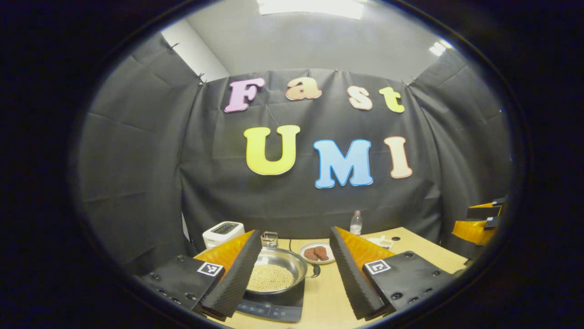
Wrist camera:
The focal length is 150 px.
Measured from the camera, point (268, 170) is 0.876 m away.
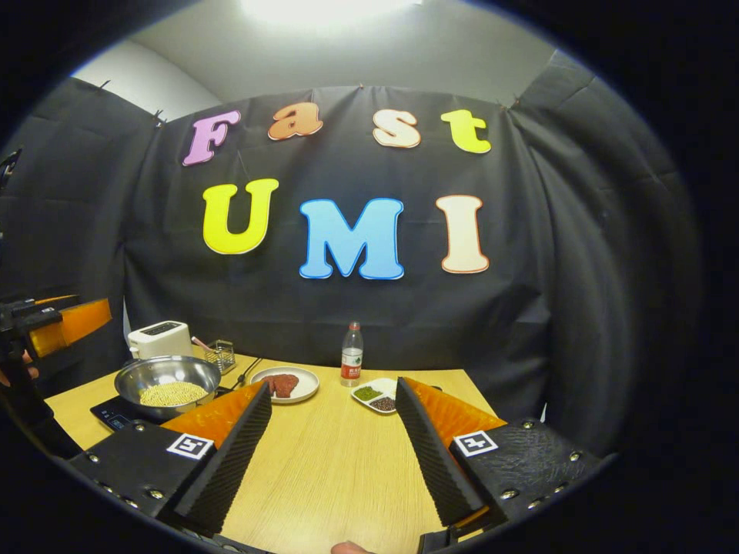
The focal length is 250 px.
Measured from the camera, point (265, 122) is 0.797 m away.
